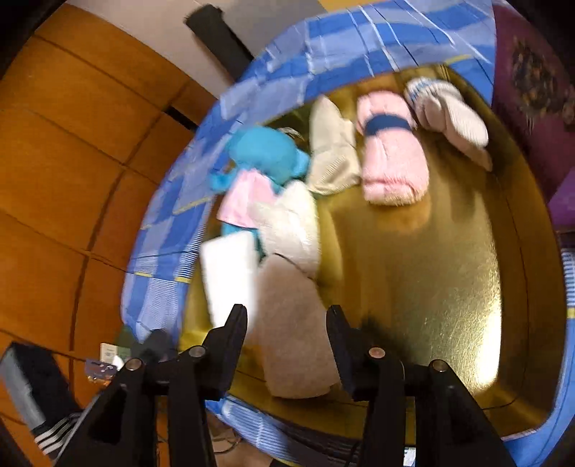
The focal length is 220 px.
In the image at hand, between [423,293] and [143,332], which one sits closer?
[423,293]

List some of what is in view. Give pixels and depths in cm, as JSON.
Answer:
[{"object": "blue toy", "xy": [266, 155], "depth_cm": 20.3}, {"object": "gold tray", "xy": [431, 287], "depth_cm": 12.2}, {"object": "white plush", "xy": [295, 323], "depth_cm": 14.1}]

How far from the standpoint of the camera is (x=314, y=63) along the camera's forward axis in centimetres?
35.2

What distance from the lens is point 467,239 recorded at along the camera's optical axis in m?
0.114

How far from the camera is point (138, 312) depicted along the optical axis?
0.422 meters

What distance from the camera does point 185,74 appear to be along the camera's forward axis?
3.027 feet

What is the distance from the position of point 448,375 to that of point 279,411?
97mm

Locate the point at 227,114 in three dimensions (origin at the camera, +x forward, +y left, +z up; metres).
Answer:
(0.551, 0.175, 0.405)

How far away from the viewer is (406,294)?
0.430 feet

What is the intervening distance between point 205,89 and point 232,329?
1.503 meters

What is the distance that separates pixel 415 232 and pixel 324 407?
0.137 meters

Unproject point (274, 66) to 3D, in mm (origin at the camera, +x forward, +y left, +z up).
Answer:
(473, 34, 532)

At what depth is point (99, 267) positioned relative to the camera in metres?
0.592

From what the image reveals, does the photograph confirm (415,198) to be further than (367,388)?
Yes

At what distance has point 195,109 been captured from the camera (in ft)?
3.293

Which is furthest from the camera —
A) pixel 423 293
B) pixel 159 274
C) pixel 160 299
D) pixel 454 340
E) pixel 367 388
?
pixel 159 274

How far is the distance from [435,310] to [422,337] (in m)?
0.019

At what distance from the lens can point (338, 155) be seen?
17.6cm
